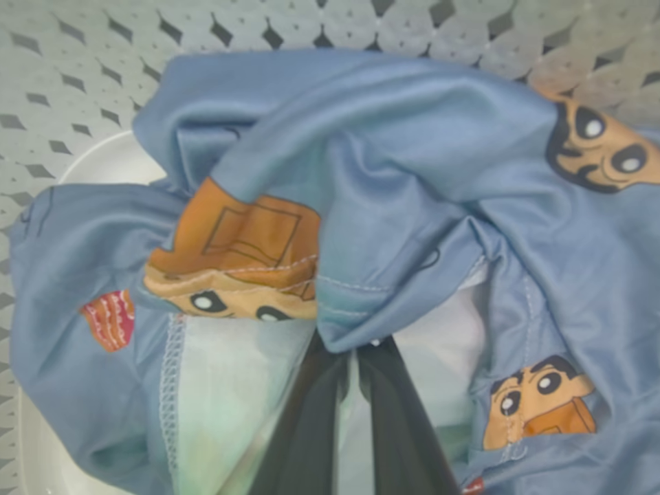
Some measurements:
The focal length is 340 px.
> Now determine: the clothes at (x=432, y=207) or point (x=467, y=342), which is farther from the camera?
Point (x=467, y=342).
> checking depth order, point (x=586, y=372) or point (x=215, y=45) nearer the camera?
Point (x=215, y=45).
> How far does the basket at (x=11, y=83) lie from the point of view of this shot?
8.0 centimeters.
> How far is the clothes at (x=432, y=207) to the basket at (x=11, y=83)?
10.6 centimeters.
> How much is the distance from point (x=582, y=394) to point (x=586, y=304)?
3.9 centimeters.
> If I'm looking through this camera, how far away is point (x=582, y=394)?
10.5 centimeters.
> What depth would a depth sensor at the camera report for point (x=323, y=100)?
7.1 centimeters.
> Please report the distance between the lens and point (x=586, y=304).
8.8 centimeters.
